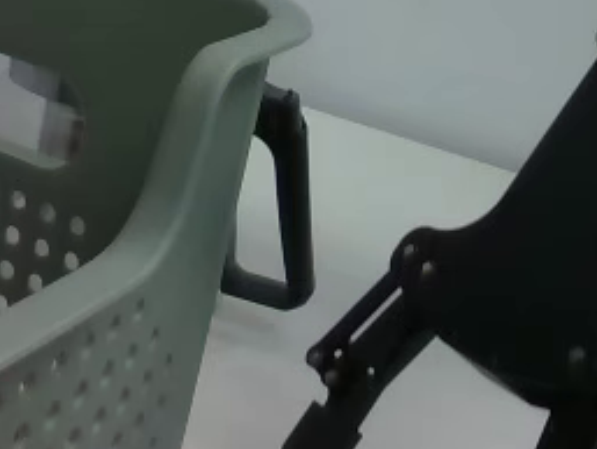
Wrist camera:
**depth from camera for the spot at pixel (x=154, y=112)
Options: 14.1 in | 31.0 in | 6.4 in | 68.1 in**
14.1 in

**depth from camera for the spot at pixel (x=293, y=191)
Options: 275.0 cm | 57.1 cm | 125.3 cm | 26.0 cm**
57.1 cm

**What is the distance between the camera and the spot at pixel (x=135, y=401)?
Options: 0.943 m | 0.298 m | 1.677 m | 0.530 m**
0.298 m

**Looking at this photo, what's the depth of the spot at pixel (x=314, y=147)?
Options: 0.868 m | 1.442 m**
0.868 m

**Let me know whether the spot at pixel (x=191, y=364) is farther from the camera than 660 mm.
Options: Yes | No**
No

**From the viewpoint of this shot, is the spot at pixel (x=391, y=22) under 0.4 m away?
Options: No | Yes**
No

